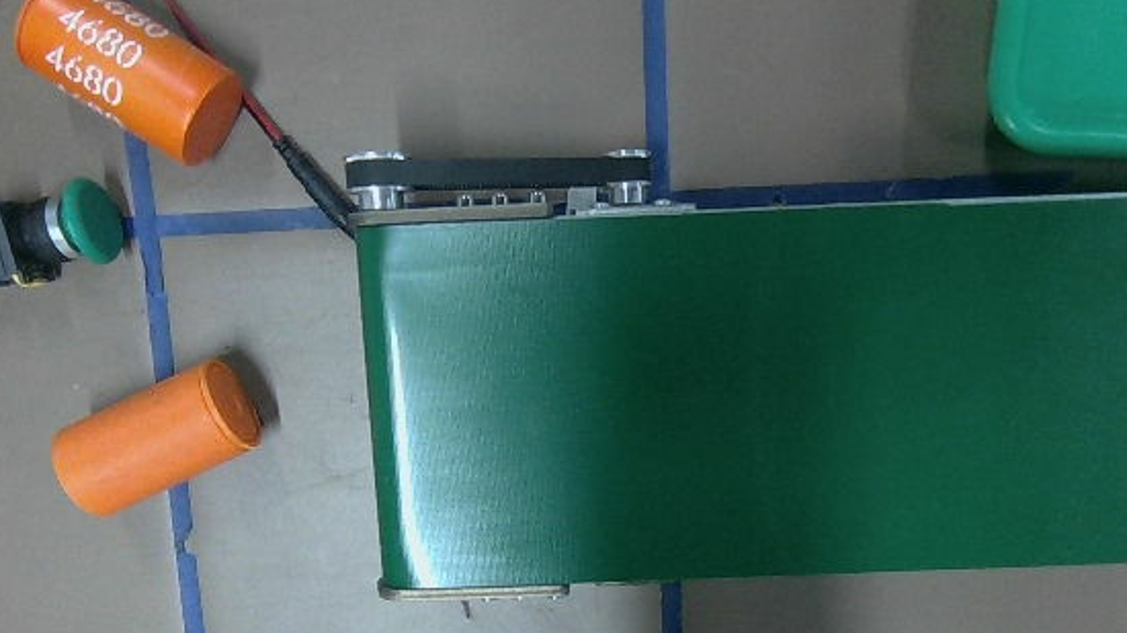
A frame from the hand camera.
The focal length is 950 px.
Within the frame, could more equal-width items be lined up side by side to the left of the green button at x=89, y=214 than to its right?
[A] yes [B] no
B
If this photo were printed as a transparency, would the orange cylinder at x=117, y=60 appear on the right or left when viewed face-down?
[A] left [B] right
B
